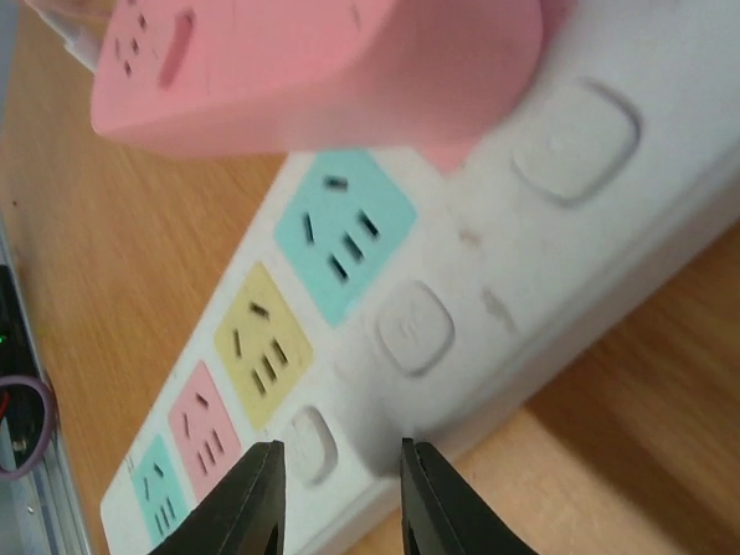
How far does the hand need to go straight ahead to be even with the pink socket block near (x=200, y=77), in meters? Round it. 0.03 m
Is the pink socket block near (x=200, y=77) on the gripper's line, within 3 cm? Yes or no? No
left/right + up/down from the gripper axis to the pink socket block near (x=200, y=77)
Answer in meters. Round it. 0.03 m left, 0.07 m up
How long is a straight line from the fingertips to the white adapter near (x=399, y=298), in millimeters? 35 mm
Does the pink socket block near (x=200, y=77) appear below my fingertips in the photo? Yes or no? No
